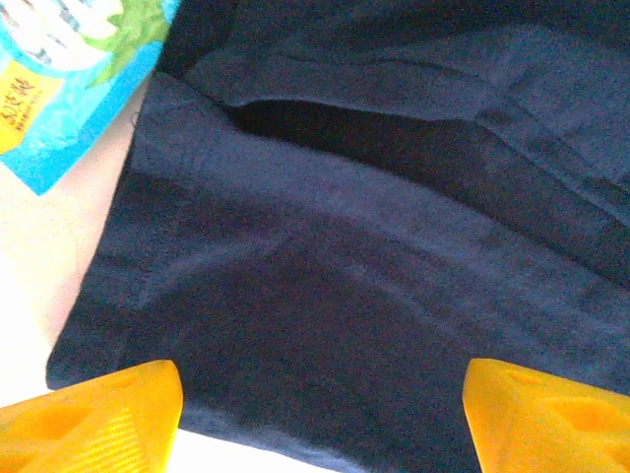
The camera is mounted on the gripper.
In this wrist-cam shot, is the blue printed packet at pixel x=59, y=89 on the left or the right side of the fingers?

Left

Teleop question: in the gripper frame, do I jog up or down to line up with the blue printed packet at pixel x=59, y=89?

Up

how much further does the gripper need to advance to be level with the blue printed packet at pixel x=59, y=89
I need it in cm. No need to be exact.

6 cm

